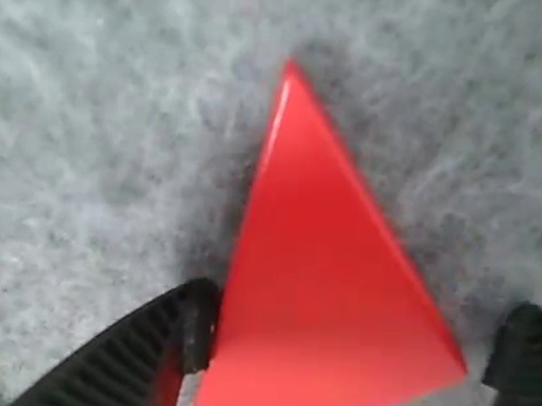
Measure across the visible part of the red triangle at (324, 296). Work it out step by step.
True size ≈ 4.1 cm
Edge pixels: (231, 271), (447, 329)
Apparent size = sqrt((447 - 231)^2 + (329 - 271)^2) = 224 px
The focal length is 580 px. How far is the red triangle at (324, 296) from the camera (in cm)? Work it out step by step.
Distance from the camera = focal length * true size / apparent size = 580 * 4.1 / 224 = 10.6 cm
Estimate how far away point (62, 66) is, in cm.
9.2
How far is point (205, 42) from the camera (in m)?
0.09
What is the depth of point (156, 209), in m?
0.10
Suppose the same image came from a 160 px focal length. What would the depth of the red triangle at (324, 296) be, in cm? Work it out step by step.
Distance from the camera = focal length * true size / apparent size = 160 * 4.1 / 224 = 2.9 cm
